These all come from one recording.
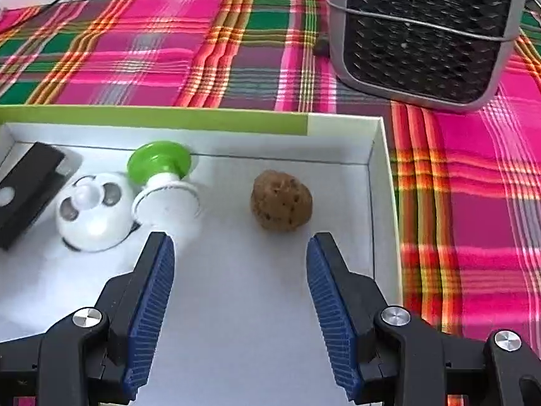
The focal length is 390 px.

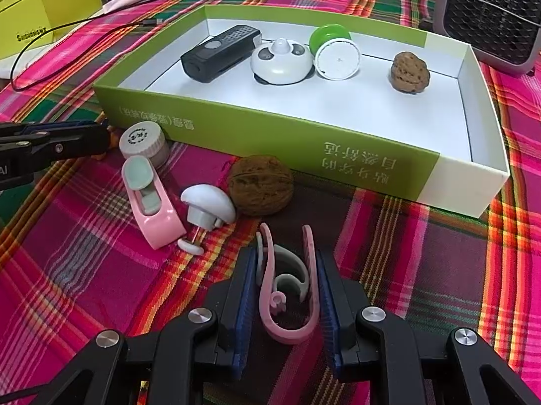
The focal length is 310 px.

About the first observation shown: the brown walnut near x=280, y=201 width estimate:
1.1 inches.
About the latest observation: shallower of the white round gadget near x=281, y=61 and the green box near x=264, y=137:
The green box.
